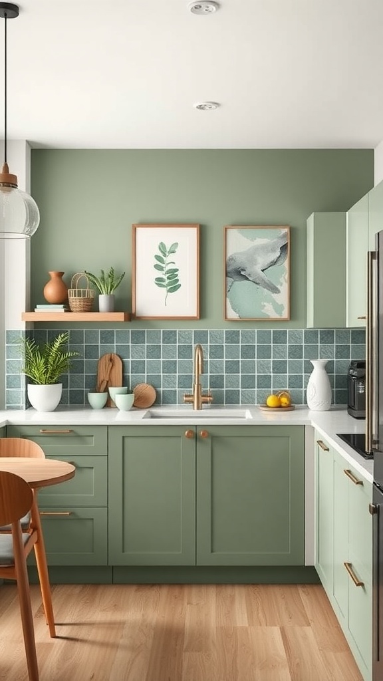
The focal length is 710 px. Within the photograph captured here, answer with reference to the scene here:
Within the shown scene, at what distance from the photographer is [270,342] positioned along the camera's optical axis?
4449 mm

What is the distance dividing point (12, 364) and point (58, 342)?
31cm

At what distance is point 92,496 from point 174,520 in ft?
1.52

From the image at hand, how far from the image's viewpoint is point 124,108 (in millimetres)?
3658

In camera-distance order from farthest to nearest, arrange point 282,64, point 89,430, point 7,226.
point 89,430
point 282,64
point 7,226

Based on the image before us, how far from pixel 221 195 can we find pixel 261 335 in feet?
2.97

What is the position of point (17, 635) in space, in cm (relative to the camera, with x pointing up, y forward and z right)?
(-135, 325, -79)

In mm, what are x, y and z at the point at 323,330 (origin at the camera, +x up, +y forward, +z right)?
(64, 4457, 826)

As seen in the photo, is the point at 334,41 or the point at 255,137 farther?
the point at 255,137

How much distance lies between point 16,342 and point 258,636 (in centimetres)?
217

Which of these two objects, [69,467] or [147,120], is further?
[147,120]

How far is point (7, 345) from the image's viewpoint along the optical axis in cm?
429

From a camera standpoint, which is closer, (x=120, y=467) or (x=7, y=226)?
(x=7, y=226)

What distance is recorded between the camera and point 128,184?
4422mm

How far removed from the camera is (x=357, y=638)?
2.71 m

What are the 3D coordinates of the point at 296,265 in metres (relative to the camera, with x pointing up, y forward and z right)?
(0.46, 4.42, 0.65)

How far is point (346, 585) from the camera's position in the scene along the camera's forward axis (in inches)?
115

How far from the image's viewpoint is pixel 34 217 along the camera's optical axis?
261 centimetres

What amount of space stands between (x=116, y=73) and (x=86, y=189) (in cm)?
133

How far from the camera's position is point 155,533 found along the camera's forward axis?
3.85 meters

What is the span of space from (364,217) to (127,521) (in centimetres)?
202

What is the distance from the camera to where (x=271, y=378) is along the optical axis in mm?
4449

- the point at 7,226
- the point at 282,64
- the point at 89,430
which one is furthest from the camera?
the point at 89,430
